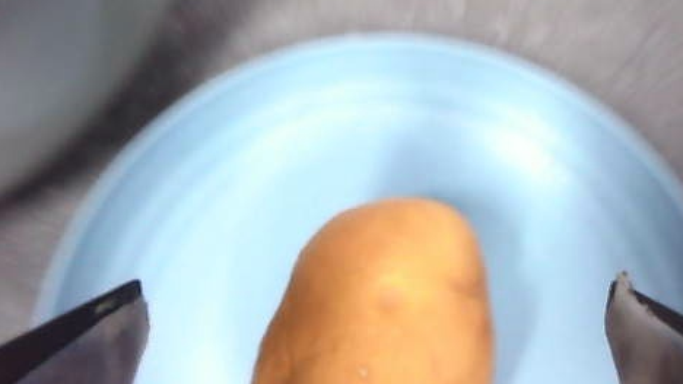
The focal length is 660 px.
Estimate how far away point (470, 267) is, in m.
0.17
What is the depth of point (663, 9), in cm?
24.2
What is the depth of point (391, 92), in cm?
22.6
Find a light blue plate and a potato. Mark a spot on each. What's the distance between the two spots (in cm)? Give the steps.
Light blue plate: at (336, 123), depth ≈ 22.7 cm
Potato: at (372, 371), depth ≈ 15.3 cm
Difference in the image plane ≈ 6.5 cm
Depth difference = 22.7 − 15.3 = 7.4 cm
Distance = √(difference in the image plane² + depth difference²) = √(6.5² + 7.4²) = 9.8 cm
